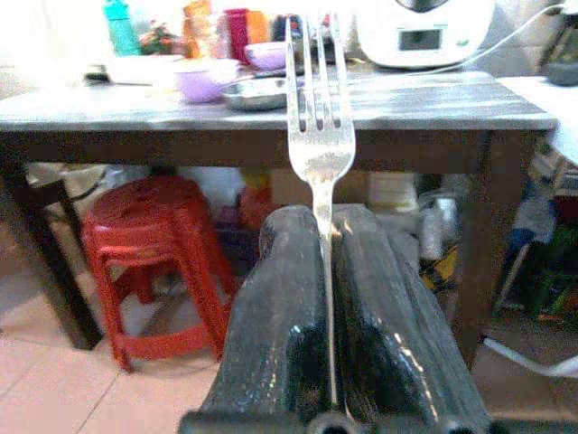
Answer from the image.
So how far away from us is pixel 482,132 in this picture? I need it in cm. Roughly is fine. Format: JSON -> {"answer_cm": 53}
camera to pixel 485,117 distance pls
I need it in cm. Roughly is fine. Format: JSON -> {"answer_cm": 50}
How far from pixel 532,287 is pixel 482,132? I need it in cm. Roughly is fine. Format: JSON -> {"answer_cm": 69}
